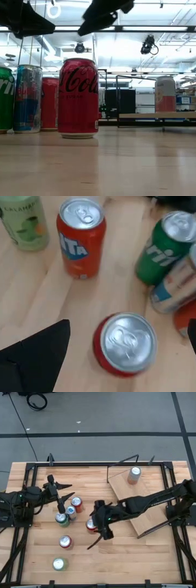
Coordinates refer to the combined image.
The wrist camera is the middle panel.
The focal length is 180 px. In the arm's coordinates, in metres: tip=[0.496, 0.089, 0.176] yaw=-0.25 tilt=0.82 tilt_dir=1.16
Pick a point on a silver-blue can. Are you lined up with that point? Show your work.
Silver-blue can: at (189, 277)
Spot straight below the gripper: (115, 342)
Error right in the image ~ 0.093 m
Error up in the image ~ 0.083 m
Image right, in the arm's axes = (cos(yaw), sin(yaw)) = (cos(-0.25), sin(-0.25)) = (0.969, -0.247)
Image up, in the arm's axes = (-sin(yaw), cos(yaw)) = (0.247, 0.969)
Move = error right * image right + error up * image up = 0.093 * (0.969, -0.247) + 0.083 * (0.247, 0.969) = (0.111, 0.057) m
Goal = tip + move = (0.496, 0.089) + (0.111, 0.057) = (0.607, 0.146) m
Distance to move = sqrt(0.111**2 + 0.057**2) = 0.125 m
Lined up (within 0.02 m)? 0.125 >= 0.02, so no
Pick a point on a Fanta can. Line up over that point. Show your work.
Fanta can: at (80, 237)
Spot straight below the gripper: (115, 342)
Error right in the image ~ -0.042 m
Error up in the image ~ 0.125 m
Image right, in the arm's axes = (cos(yaw), sin(yaw)) = (cos(-0.25), sin(-0.25)) = (0.969, -0.247)
Image up, in the arm's axes = (-sin(yaw), cos(yaw)) = (0.247, 0.969)
Move = error right * image right + error up * image up = -0.042 * (0.969, -0.247) + 0.125 * (0.247, 0.969) = (-0.010, 0.131) m
Goal = tip + move = (0.496, 0.089) + (-0.010, 0.131) = (0.486, 0.220) m
Distance to move = sqrt((-0.010)**2 + 0.131**2) = 0.131 m
Lined up already (within 0.02 m)? 0.131 >= 0.02, so no
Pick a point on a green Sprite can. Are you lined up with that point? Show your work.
Green Sprite can: at (167, 242)
Spot straight below the gripper: (115, 342)
Error right in the image ~ 0.070 m
Error up in the image ~ 0.133 m
Image right, in the arm's axes = (cos(yaw), sin(yaw)) = (cos(-0.25), sin(-0.25)) = (0.969, -0.247)
Image up, in the arm's axes = (-sin(yaw), cos(yaw)) = (0.247, 0.969)
Move = error right * image right + error up * image up = 0.070 * (0.969, -0.247) + 0.133 * (0.247, 0.969) = (0.101, 0.112) m
Goal = tip + move = (0.496, 0.089) + (0.101, 0.112) = (0.597, 0.201) m
Distance to move = sqrt(0.101**2 + 0.112**2) = 0.151 m
Lined up (within 0.02 m)? 0.151 >= 0.02, so no
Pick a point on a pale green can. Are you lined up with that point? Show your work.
Pale green can: at (23, 220)
Spot straight below the gripper: (115, 342)
Error right in the image ~ -0.128 m
Error up in the image ~ 0.175 m
Image right, in the arm's axes = (cos(yaw), sin(yaw)) = (cos(-0.25), sin(-0.25)) = (0.969, -0.247)
Image up, in the arm's axes = (-sin(yaw), cos(yaw)) = (0.247, 0.969)
Move = error right * image right + error up * image up = -0.128 * (0.969, -0.247) + 0.175 * (0.247, 0.969) = (-0.081, 0.201) m
Goal = tip + move = (0.496, 0.089) + (-0.081, 0.201) = (0.415, 0.290) m
Distance to move = sqrt((-0.081)**2 + 0.201**2) = 0.217 m
Lined up (within 0.02 m)? 0.217 >= 0.02, so no
